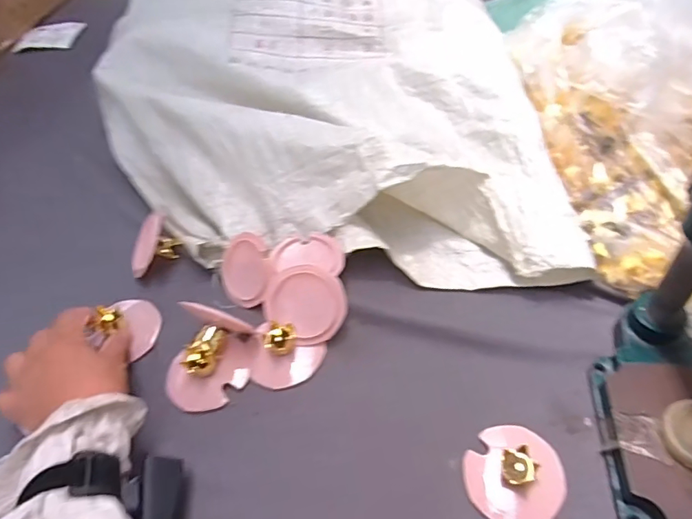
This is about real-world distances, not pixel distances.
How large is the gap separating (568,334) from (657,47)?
13.17 inches

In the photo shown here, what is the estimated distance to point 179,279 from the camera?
0.548 meters

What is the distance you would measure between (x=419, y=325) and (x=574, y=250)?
0.172m

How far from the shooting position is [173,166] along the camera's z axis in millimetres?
601

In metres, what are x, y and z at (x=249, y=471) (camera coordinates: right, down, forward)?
(-0.079, 0.178, 0.423)

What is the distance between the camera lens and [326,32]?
28.80 inches

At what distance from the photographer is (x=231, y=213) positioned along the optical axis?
565mm

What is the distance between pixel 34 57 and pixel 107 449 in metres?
0.865

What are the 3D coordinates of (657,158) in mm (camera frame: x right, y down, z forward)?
(342, -111, 508)

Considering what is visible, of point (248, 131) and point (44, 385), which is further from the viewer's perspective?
point (248, 131)

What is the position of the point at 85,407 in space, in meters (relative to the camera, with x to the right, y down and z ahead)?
(-0.180, 0.103, 0.361)

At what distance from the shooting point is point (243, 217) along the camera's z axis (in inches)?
22.11

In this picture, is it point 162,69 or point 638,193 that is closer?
point 638,193

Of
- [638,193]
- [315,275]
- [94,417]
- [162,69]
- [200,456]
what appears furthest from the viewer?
[162,69]

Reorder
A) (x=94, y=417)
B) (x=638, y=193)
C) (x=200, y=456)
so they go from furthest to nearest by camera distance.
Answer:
(x=638, y=193) → (x=200, y=456) → (x=94, y=417)

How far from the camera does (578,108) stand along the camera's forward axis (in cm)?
61.7

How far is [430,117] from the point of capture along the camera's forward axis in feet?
2.038

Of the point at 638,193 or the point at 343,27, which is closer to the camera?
the point at 638,193

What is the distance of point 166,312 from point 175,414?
4.86 inches

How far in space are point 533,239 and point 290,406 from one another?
29.3 cm

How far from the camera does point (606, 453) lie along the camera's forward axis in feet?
1.247

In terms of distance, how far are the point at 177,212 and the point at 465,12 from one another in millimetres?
546

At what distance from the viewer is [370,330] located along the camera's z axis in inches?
19.31
